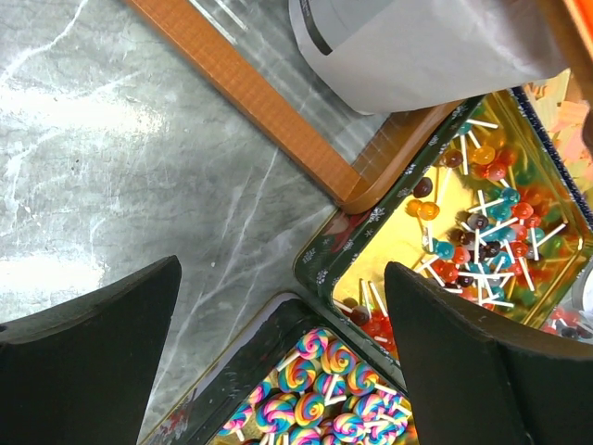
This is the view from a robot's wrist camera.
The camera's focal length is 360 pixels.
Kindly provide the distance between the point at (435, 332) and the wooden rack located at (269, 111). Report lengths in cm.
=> about 14.5 cm
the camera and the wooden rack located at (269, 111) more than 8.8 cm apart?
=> yep
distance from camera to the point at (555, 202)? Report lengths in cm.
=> about 27.8 cm
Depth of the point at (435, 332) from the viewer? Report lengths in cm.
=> about 9.4 cm
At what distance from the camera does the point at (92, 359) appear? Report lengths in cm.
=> about 8.6 cm
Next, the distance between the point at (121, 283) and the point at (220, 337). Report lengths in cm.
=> about 13.8 cm
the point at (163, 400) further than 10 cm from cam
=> yep
